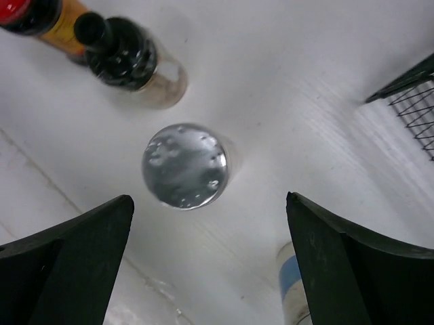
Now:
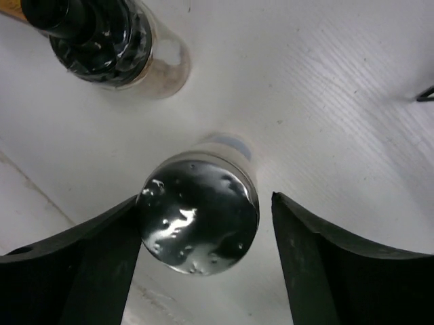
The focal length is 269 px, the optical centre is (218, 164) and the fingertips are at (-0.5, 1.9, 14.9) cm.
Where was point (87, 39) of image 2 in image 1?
[113, 54]
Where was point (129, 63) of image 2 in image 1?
[141, 72]
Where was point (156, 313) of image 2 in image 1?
[158, 300]
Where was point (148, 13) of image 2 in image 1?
[155, 39]
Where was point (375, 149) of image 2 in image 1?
[338, 143]
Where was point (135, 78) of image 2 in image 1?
[145, 85]
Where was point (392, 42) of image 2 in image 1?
[342, 59]
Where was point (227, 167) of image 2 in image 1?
[206, 131]
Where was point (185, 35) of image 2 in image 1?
[182, 59]
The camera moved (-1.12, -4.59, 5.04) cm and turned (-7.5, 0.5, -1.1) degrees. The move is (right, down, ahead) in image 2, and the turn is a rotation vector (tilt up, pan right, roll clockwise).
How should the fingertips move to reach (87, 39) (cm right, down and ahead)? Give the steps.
In image 1: (113, 54)
Lens distortion: small
Corrected for the turn = (113, 54) rotated by (7.5, -0.5, 1.1) degrees = (106, 8)
Disparity in y = 8 - 39 = -31 px
Pixels from centre = 8 - 164 = -156 px
Depth = (focal length × move down - pixels from centre × move ahead) / disparity = (269 × (-4.59) - (-156) × 5.04) / (-31) = (-1234.71 - (-786.24)) / (-31) = -448.47 / (-31) = 14.5 cm
Right of the camera = (x - centre x) × depth / focal length = (87 - 218) × 14.5 / 269 = -7.1 cm
Down from the camera = (y - centre y) × depth / focal length = (39 - 164) × 14.5 / 269 = -6.7 cm
From the fingertips = (right, down, depth) - fingertips = (-7.1, -6.7, 14.5) - (-0.5, 1.9, 14.9) = (-6.6, -8.6, -0.4) cm
Between the fingers? no
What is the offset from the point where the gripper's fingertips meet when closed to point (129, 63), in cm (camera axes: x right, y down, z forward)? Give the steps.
In image 1: (141, 72)
Lens distortion: small
Corrected for the turn = (141, 72) rotated by (7.5, -0.5, 1.1) degrees = (136, 29)
Disparity in y = 29 - 63 = -34 px
Pixels from centre = 29 - 164 = -135 px
Depth = (focal length × move down - pixels from centre × move ahead) / disparity = (269 × (-4.59) - (-135) × 5.04) / (-34) = (-1234.71 - (-680.4)) / (-34) = -554.31 / (-34) = 16.3 cm
Right of the camera = (x - centre x) × depth / focal length = (129 - 218) × 16.3 / 269 = -5.4 cm
Down from the camera = (y - centre y) × depth / focal length = (63 - 164) × 16.3 / 269 = -6.1 cm
From the fingertips = (right, down, depth) - fingertips = (-5.4, -6.1, 16.3) - (-0.5, 1.9, 14.9) = (-4.9, -8.0, 1.4) cm
Between the fingers? no
